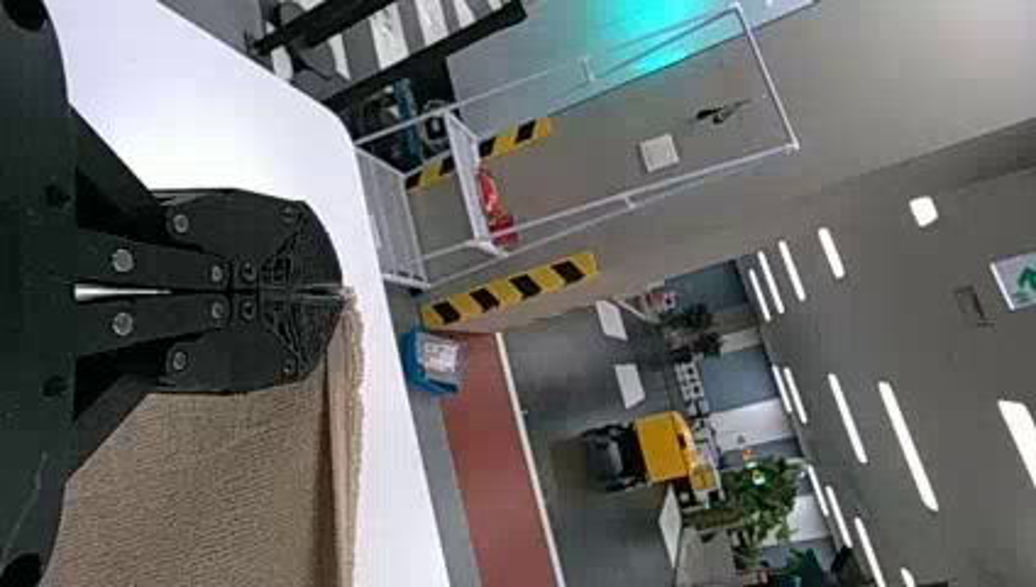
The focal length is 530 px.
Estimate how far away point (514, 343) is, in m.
3.445
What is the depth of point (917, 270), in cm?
388.3
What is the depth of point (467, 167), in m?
2.048
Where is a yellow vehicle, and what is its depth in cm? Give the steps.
Pixel: (641, 453)
Edges: (648, 417), (648, 483)
Size in the image = 483 - 417 = 66 px
True size ≈ 56.3 cm
Distance = focal length * true size / size in the image = 530 * 56.3 / 66 = 452.1 cm
